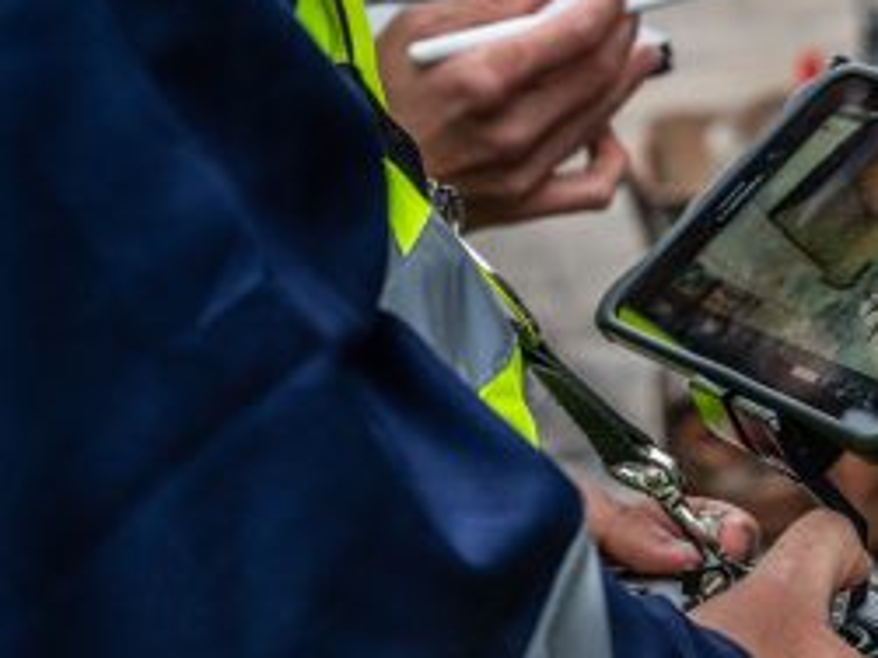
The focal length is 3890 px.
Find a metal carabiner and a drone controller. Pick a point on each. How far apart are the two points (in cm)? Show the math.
Metal carabiner: pixel (683, 516), depth ≈ 146.9 cm
Drone controller: pixel (876, 635), depth ≈ 139.9 cm
Difference across the image ≈ 8.2 cm
Depth difference = 146.9 - 139.9 = 7.0 cm
Straight-line distance = √(difference across the image² + depth difference²) = √(8.2² + 7.0²) = 10.8 cm
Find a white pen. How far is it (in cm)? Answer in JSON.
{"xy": [564, 1], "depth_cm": 186.0}
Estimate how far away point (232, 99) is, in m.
1.223
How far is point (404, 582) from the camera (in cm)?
122.8
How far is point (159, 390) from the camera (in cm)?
120.3
